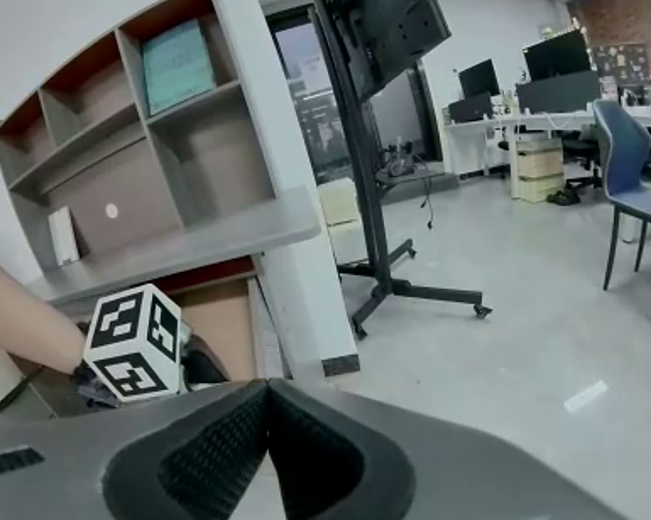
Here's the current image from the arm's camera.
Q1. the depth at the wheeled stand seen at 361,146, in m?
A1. Roughly 1.004 meters.

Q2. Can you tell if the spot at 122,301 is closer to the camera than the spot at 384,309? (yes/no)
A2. Yes.

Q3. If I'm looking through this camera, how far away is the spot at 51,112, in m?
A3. That's 0.395 meters.

